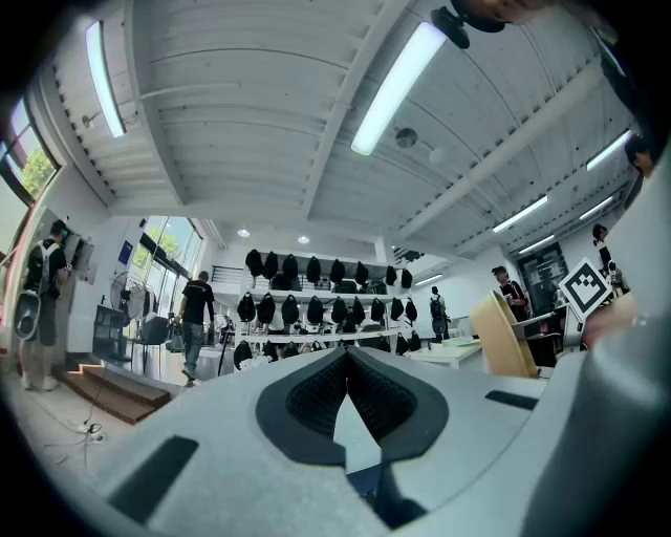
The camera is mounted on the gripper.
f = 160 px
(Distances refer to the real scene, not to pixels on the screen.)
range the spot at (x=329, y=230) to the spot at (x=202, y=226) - 5.70 m
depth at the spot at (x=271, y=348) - 1.12 m
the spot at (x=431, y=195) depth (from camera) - 2.12 m
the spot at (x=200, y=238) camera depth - 5.41 m
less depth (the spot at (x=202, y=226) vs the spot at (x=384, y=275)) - the spot at (x=384, y=275)
